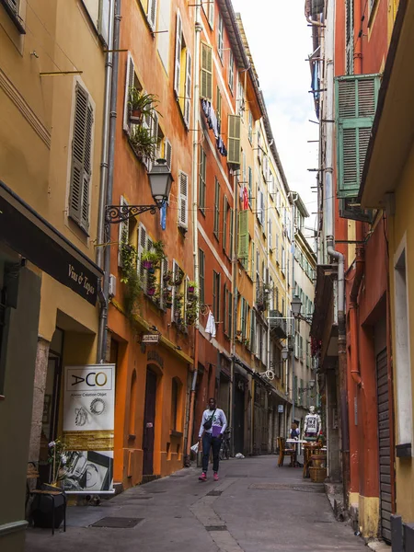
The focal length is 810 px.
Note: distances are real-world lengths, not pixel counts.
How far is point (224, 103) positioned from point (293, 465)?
12958mm

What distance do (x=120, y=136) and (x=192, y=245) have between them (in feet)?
24.7

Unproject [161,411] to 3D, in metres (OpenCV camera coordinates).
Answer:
(-1.06, 3.15, 18.70)

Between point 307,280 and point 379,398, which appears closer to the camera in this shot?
point 379,398

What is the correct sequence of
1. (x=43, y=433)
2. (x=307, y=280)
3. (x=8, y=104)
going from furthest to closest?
(x=307, y=280), (x=43, y=433), (x=8, y=104)

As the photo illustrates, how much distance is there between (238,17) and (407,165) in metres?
28.1

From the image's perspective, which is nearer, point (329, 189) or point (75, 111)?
point (75, 111)

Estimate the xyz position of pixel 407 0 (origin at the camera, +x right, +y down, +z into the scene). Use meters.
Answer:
(1.34, -1.84, 5.39)

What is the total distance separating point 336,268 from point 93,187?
15.4 ft

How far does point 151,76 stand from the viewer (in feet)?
58.6

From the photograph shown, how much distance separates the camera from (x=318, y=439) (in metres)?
21.1

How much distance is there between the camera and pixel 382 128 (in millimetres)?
7078

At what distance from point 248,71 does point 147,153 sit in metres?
19.1

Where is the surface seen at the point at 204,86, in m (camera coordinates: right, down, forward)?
(-0.07, -5.63, 23.91)

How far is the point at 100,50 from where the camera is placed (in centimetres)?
1398

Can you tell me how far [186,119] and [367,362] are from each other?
12.2 m

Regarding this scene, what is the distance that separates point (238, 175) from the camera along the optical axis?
31.8 meters

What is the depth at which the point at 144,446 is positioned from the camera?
1752cm

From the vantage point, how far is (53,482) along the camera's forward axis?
1077 centimetres

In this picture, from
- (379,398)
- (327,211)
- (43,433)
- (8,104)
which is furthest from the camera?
(327,211)

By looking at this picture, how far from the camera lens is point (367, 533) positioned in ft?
33.7

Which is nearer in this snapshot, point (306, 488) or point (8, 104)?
point (8, 104)

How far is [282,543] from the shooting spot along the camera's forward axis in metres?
9.73
